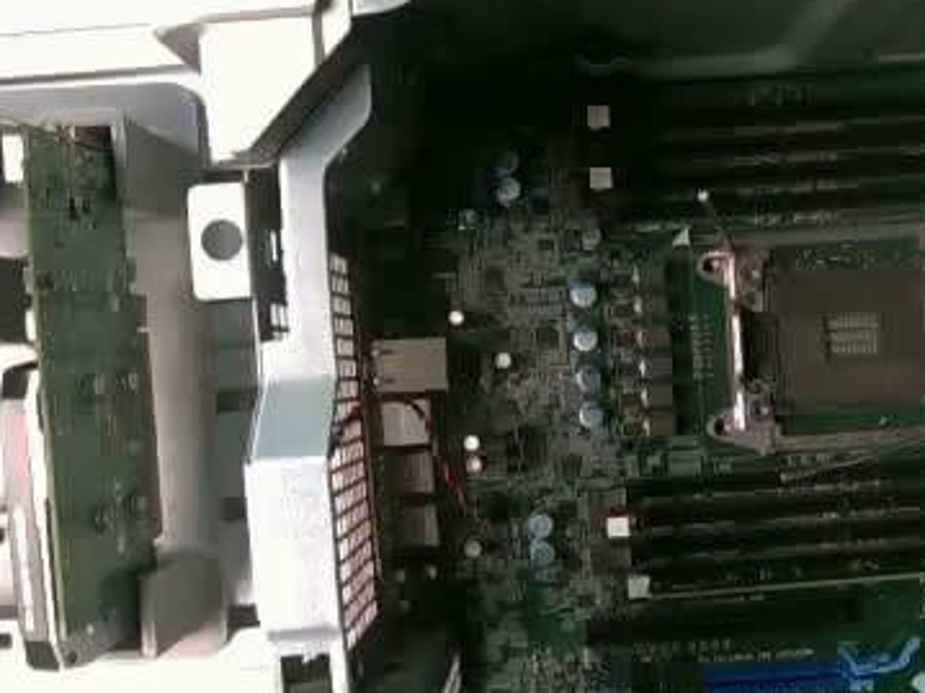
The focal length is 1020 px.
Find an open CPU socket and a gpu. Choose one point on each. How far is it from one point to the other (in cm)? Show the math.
Open CPU socket: at (836, 336), depth ≈ 35.3 cm
Gpu: at (88, 400), depth ≈ 30.8 cm
Gap in the image plane ≈ 23.9 cm
Depth gap = 35.3 - 30.8 = 4.5 cm
Straight-line distance = √(gap in the image plane² + depth gap²) = √(23.9² + 4.5²) = 24.3 cm
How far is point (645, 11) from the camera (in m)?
0.29
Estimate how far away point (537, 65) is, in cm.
32.6
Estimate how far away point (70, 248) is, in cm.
30.1
